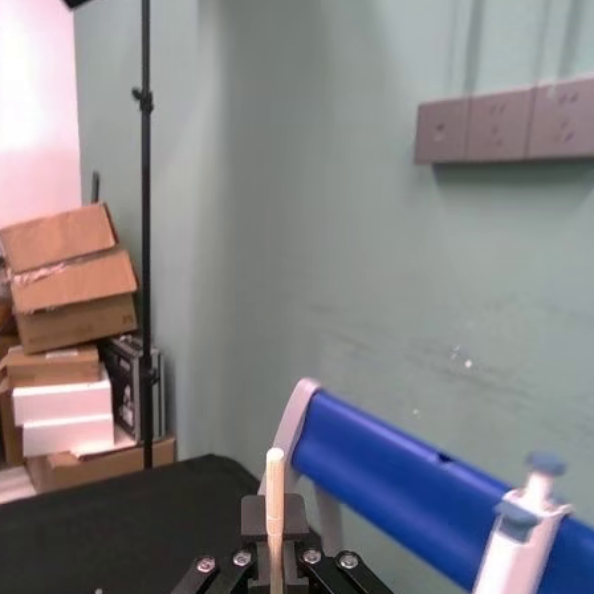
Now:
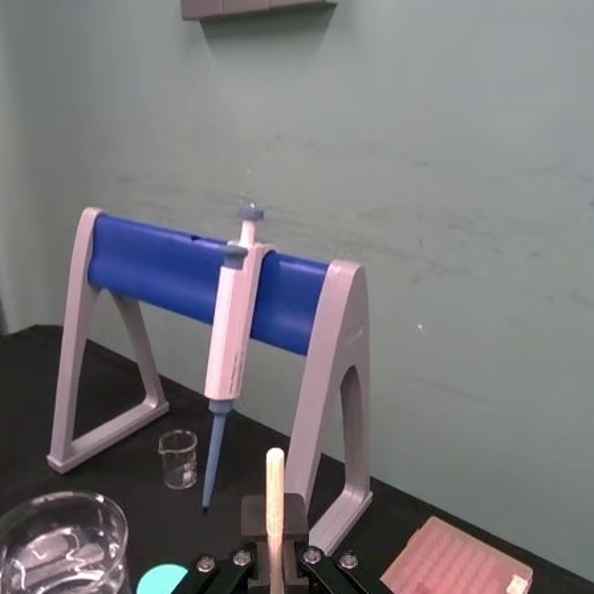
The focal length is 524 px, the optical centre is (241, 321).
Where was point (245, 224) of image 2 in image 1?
[537, 478]
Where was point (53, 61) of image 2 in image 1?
[269, 189]
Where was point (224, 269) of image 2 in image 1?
[501, 537]
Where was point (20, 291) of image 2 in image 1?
[196, 393]
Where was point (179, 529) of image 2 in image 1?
out of view
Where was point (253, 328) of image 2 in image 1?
out of view
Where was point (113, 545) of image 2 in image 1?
out of view
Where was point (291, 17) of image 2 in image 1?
[548, 168]
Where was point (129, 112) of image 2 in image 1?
[337, 244]
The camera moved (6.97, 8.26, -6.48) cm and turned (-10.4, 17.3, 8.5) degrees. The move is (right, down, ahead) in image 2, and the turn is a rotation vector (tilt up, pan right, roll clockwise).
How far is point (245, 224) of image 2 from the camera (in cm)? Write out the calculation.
Same point in image 1: (537, 478)
Lens distortion: small
With the camera's turn undone = (537, 478) rotated by (10.4, -17.3, -8.5) degrees = (359, 339)
Shift in y = 339 − 224 = 115 px
Pixels from centre = 339 − 321 = 18 px
Depth = (focal length × move down − pixels from centre × move ahead) ÷ shift = (524 × 8.26 − 18 × (-6.48)) ÷ 115 = (4328.24 − (-116.64)) ÷ 115 = 4444.88 ÷ 115 = 38.7 cm
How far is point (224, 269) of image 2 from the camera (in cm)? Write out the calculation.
Same point in image 1: (501, 537)
Lens distortion: small
With the camera's turn undone = (501, 537) rotated by (10.4, -17.3, -8.5) degrees = (335, 394)
Shift in y = 394 − 269 = 125 px
Pixels from centre = 394 − 321 = 73 px
Depth = (focal length × move down − pixels from centre × move ahead) ÷ shift = (524 × 8.26 − 73 × (-6.48)) ÷ 125 = (4328.24 − (-473.04)) ÷ 125 = 4801.28 ÷ 125 = 38.4 cm
